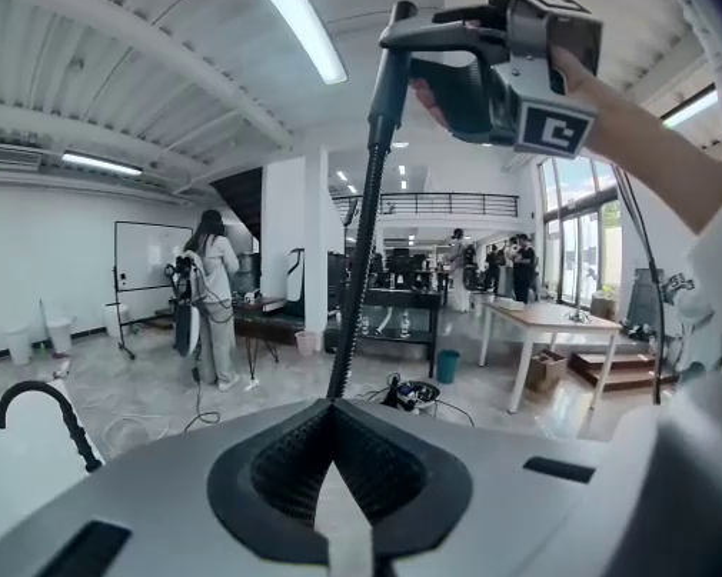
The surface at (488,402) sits 162 cm from the camera.
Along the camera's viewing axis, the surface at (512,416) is 141 cm out.
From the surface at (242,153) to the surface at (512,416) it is 442 cm.
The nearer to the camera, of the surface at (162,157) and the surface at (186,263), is the surface at (186,263).
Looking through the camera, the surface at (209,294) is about 144 cm away.
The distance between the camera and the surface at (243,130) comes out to 223 cm.
